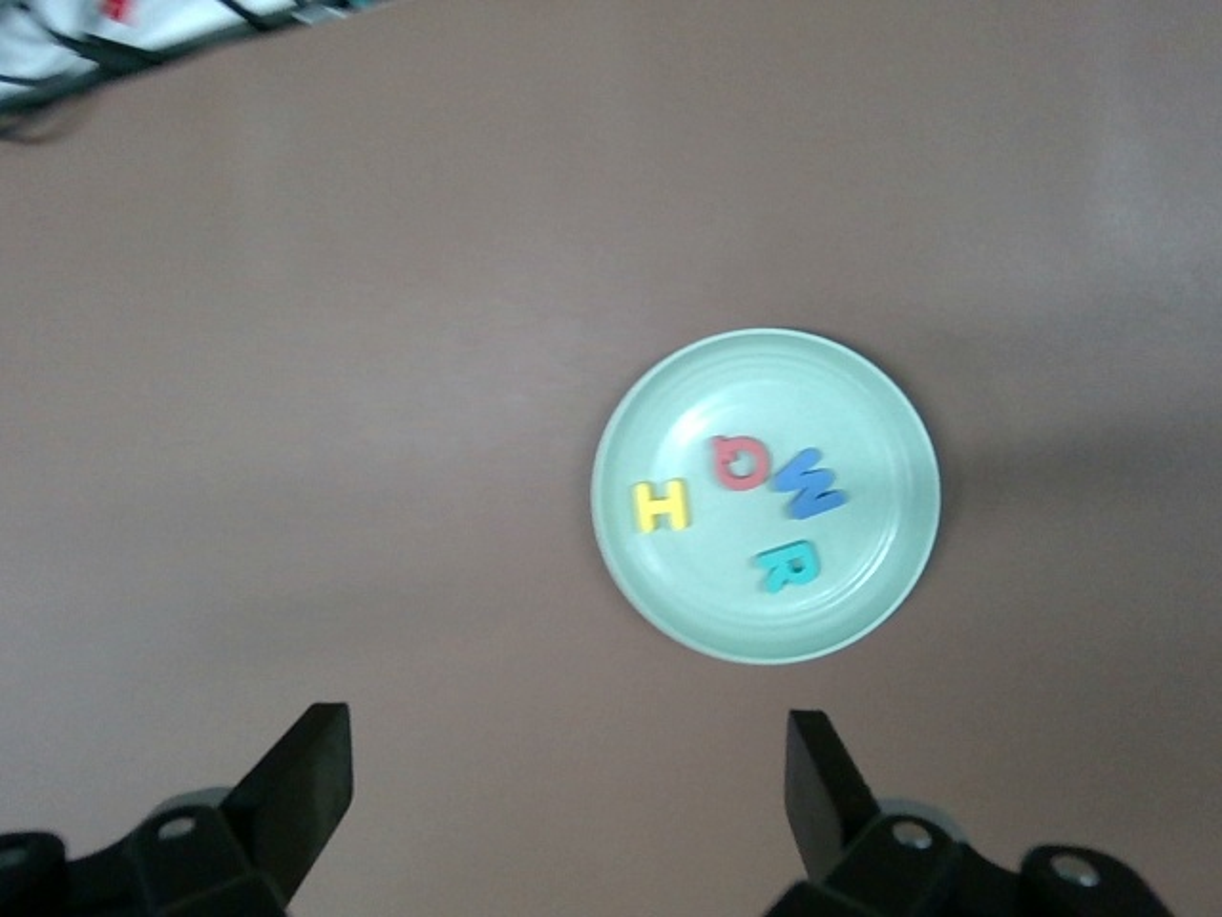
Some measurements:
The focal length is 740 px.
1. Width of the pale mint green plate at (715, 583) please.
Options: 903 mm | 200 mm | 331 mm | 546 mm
200 mm
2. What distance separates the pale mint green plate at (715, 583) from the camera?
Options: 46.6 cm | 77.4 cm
46.6 cm
